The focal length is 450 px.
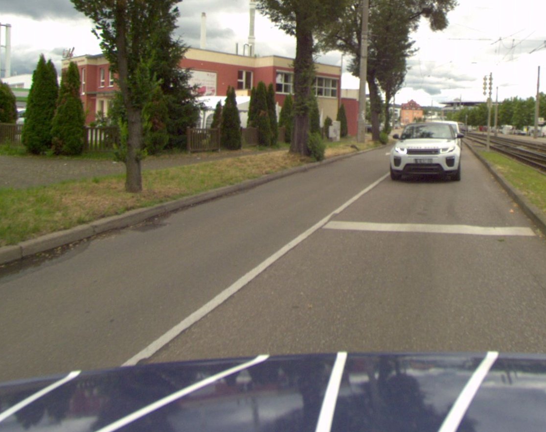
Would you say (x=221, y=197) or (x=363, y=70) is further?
(x=363, y=70)

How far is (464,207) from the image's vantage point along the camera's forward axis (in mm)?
8322

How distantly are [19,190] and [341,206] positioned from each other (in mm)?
7038

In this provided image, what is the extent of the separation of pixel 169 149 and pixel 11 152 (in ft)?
17.4

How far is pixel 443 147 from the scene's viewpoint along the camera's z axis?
1123 centimetres

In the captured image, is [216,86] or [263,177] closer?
[263,177]

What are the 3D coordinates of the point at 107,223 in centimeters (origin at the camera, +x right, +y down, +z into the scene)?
(-245, 6, 754)

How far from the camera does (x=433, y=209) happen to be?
8.24 metres

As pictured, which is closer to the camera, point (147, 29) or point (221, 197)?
point (147, 29)

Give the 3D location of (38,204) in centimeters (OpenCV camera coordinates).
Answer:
(-375, -28, 816)

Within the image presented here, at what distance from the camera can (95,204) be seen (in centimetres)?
857

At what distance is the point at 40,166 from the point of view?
1504cm

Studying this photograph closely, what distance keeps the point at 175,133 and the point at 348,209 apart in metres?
12.0

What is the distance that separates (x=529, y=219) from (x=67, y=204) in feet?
25.3

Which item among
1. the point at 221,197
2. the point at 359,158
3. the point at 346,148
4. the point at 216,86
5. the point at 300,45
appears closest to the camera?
the point at 221,197

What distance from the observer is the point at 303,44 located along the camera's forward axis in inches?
622

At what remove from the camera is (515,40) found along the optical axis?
26.7 meters

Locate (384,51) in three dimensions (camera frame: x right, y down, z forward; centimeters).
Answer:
(801, -1156, 2944)

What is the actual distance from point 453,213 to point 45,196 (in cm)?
760

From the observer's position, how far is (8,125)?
60.9 ft

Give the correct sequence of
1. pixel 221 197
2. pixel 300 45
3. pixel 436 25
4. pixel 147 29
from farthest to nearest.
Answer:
pixel 436 25, pixel 300 45, pixel 221 197, pixel 147 29

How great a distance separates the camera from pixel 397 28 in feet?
92.9

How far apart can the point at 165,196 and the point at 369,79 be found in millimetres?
25854
